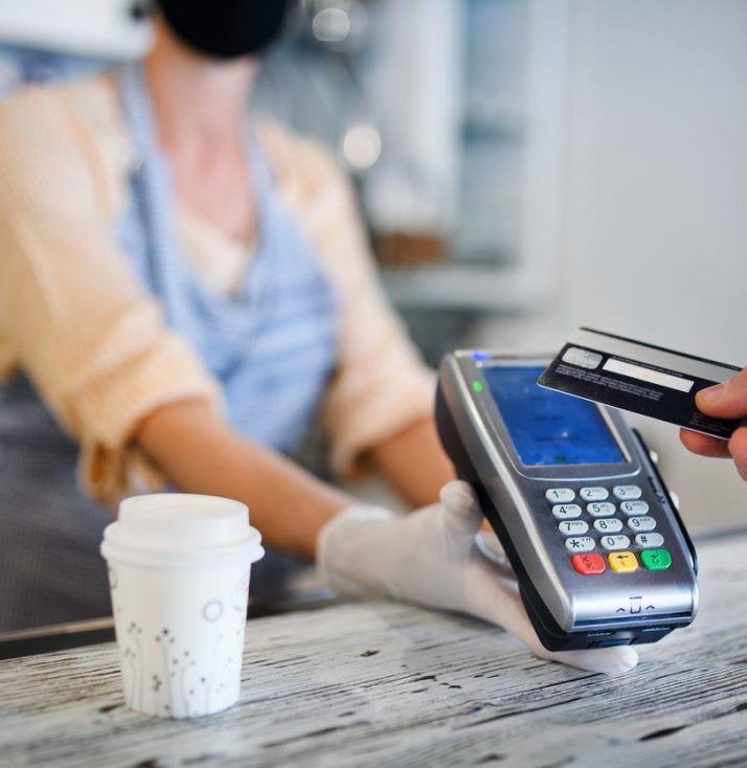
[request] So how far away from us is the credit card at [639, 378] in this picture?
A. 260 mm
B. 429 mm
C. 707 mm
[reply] C. 707 mm
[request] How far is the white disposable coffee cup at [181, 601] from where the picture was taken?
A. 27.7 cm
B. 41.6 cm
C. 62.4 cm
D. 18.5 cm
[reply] C. 62.4 cm
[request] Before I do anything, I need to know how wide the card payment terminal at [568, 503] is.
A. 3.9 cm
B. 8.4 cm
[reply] B. 8.4 cm
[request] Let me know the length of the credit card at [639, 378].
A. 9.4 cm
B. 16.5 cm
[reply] A. 9.4 cm
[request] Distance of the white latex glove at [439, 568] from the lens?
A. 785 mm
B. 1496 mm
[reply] A. 785 mm
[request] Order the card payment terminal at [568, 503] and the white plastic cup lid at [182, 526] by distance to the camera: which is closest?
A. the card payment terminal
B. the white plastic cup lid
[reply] B. the white plastic cup lid
